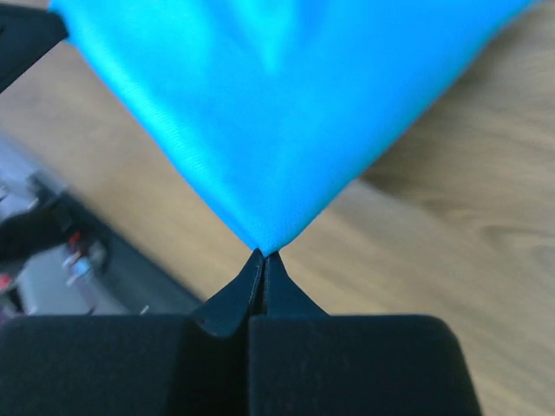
The z-distance from the camera to the point at 288,61 is 6.4 inches.
The z-distance from the camera to the point at 93,185 is 17.0 inches.
The z-distance from the camera to the point at 360,246 is 8.5 inches.
